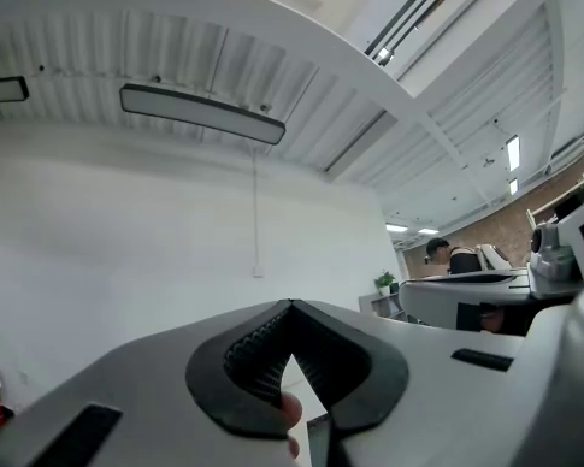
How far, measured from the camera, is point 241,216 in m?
1.537

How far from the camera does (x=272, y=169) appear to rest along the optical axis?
1926 mm

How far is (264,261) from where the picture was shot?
148.0 centimetres

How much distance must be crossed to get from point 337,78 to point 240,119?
884mm

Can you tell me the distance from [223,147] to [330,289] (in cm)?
180.5

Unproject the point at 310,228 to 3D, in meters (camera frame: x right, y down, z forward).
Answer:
(0.185, -0.054, 1.850)

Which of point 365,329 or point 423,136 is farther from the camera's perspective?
point 423,136

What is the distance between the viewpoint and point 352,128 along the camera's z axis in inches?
65.53

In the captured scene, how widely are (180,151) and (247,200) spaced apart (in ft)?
2.715

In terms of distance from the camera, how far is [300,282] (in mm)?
1559

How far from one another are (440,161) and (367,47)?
2011 millimetres

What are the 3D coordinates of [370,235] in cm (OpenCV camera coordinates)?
(103.2, 3.9, 229.7)

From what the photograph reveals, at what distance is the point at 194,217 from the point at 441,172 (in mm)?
3726

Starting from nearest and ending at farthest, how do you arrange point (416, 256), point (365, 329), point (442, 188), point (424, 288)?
1. point (365, 329)
2. point (424, 288)
3. point (442, 188)
4. point (416, 256)

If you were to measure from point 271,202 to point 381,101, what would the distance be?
52.85 inches

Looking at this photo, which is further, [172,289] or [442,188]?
[442,188]

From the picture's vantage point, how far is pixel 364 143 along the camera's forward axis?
173.4 centimetres

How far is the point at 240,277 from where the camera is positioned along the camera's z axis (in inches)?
52.85

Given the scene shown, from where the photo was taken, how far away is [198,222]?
1.334 m

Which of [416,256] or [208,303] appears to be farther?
[416,256]

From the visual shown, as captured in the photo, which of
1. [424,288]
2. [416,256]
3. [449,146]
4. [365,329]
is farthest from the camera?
[416,256]

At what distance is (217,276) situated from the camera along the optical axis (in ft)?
4.145

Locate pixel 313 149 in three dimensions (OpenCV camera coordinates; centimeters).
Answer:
(25.3, -96.7, 194.8)
